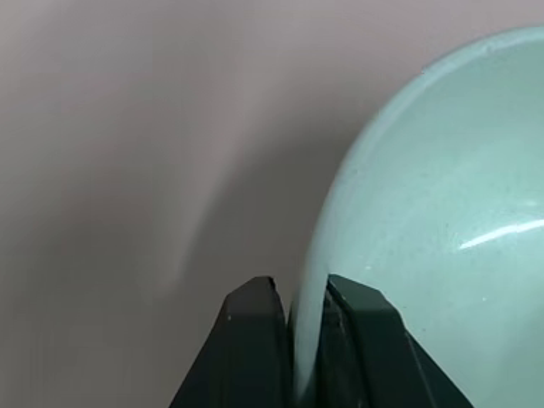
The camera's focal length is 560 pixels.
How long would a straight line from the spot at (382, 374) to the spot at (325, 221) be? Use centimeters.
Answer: about 2.3cm
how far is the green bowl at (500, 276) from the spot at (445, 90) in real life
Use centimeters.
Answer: about 5.6cm
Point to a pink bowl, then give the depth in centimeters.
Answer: There isn't a pink bowl in this view.
